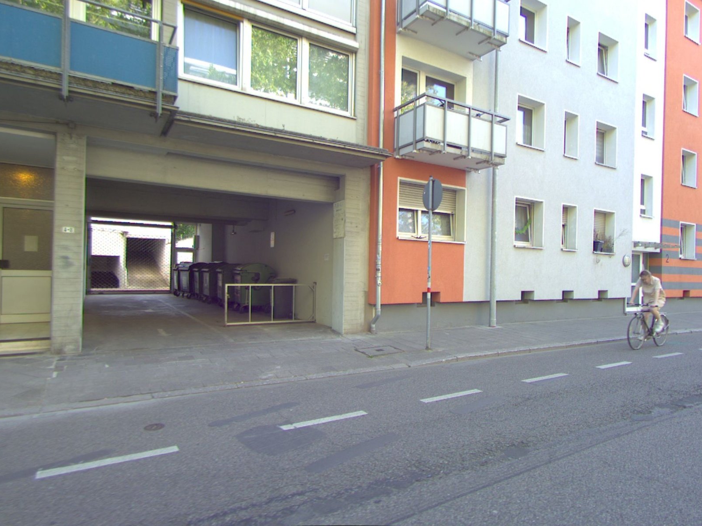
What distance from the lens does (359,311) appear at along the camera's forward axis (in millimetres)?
9575

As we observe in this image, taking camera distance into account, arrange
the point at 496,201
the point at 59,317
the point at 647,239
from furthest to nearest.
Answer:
the point at 647,239 → the point at 496,201 → the point at 59,317

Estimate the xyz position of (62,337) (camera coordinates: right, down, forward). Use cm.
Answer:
(-456, 113, 676)

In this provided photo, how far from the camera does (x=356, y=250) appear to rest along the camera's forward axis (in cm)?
954

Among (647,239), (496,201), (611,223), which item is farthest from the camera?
(647,239)

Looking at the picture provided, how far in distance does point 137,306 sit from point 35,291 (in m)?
4.55

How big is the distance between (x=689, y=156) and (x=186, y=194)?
19.2 meters

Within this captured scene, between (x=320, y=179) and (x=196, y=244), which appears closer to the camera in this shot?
(x=320, y=179)

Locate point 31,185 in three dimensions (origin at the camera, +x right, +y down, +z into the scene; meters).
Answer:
(-6.35, -1.47, 8.52)

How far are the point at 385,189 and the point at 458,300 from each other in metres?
3.57

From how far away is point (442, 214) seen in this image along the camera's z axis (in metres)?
11.6

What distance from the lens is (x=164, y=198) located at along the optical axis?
40.3ft

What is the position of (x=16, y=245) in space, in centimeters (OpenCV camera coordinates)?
(-658, -32, 841)

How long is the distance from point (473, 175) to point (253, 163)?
18.8ft

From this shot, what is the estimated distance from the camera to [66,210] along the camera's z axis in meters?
6.74

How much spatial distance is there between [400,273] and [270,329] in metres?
3.19

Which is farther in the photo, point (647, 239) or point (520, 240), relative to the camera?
point (647, 239)

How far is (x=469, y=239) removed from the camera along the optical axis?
11.1 metres

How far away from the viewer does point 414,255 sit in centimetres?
1020

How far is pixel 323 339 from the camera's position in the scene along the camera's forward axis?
8578 millimetres

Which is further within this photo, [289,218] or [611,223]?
[611,223]

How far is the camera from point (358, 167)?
959 centimetres

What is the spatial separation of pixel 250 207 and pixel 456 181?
21.1ft
